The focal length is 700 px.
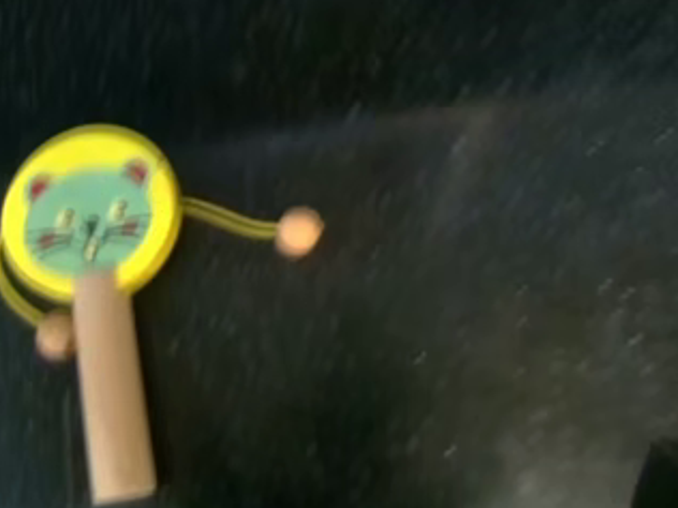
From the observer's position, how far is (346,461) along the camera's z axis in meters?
0.189

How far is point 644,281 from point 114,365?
147 mm

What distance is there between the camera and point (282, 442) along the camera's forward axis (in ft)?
0.626

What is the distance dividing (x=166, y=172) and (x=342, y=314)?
6.6 cm

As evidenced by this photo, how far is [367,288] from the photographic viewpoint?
0.200 meters

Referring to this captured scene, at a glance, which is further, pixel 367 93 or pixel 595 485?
pixel 367 93

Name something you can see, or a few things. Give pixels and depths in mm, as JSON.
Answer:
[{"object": "small rattle drum", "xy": [97, 262], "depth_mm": 194}]

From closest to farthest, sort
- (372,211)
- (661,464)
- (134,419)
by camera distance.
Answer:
(661,464) < (134,419) < (372,211)

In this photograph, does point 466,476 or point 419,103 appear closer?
point 466,476

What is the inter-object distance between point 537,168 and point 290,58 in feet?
0.267

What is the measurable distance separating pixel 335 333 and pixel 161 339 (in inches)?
1.94

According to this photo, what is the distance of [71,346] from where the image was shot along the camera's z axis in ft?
0.631

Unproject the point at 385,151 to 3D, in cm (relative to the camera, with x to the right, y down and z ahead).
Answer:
(1.3, -3.1, 20.9)

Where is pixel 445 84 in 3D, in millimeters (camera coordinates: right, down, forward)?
(32, -52, 213)

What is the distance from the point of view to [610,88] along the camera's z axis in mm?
212

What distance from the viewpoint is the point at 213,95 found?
212 mm

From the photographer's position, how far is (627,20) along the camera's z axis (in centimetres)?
21.7

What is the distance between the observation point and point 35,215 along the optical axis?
0.199m
